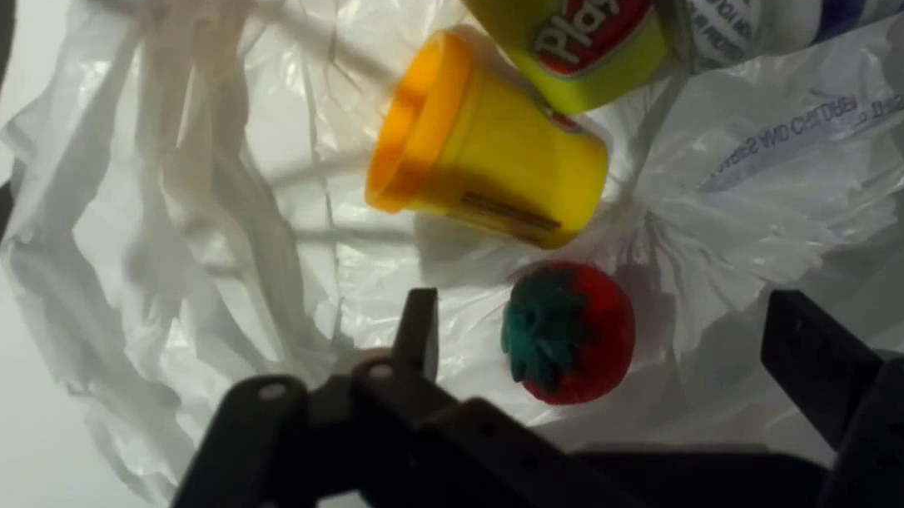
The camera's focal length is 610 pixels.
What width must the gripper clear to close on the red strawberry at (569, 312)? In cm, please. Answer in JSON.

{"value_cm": 4.2}

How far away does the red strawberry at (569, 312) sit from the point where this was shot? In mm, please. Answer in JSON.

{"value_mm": 187}

